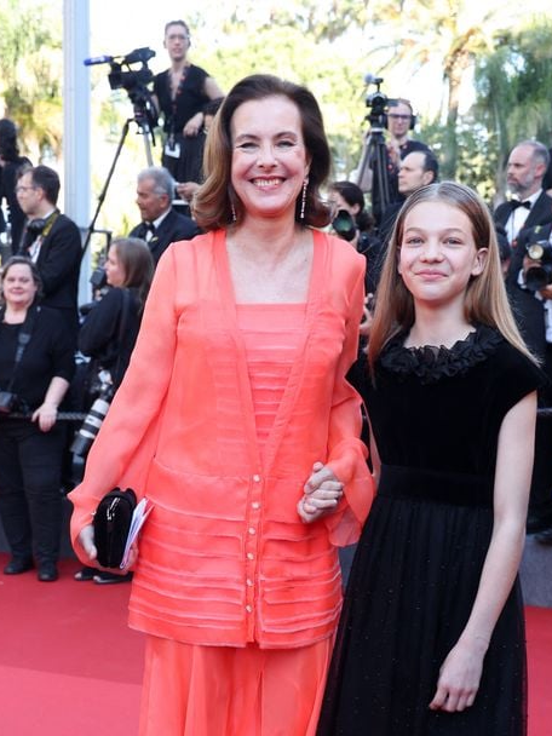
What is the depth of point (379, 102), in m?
8.016
